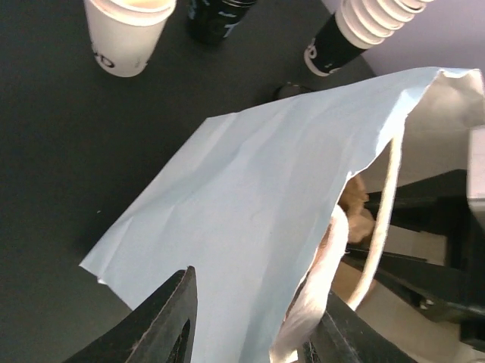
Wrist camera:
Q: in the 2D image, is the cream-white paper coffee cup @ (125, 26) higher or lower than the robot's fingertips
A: In the 2D image, the cream-white paper coffee cup @ (125, 26) appears higher than the robot's fingertips.
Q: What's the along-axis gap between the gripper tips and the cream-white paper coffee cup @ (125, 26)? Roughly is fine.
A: Along the tool axis, the cream-white paper coffee cup @ (125, 26) sits beyond the tool tip by 24 centimetres.
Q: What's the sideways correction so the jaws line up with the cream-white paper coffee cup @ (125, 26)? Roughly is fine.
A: In the left-right direction, the cream-white paper coffee cup @ (125, 26) is displaced from the claw by 12 centimetres left.
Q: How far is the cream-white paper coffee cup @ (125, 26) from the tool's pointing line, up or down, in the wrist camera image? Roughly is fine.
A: In the eye-in-hand camera, the up/down gap between the gripper's aim and the cream-white paper coffee cup @ (125, 26) is 8 centimetres up.
